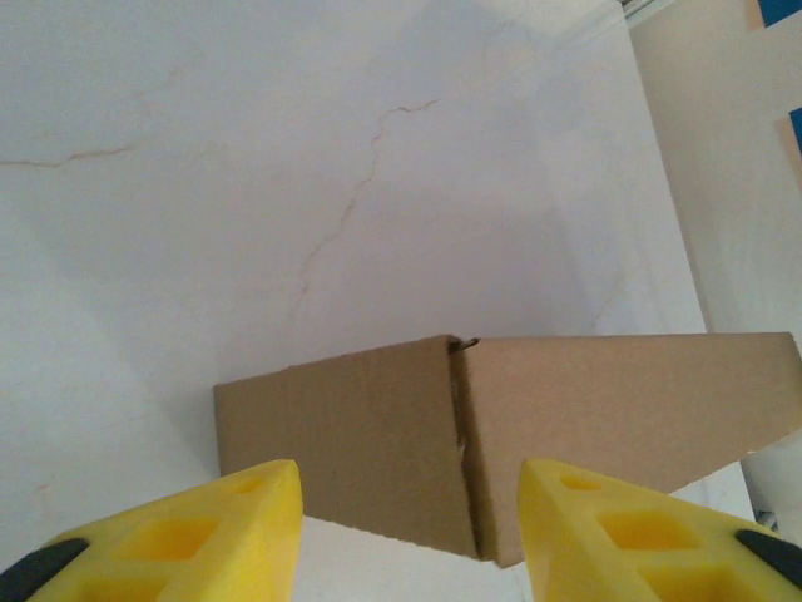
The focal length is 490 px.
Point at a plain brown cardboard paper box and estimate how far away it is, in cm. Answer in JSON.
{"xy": [410, 435], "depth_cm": 13.6}
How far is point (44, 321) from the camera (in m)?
0.20
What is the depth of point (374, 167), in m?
0.32
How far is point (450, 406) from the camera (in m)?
0.12
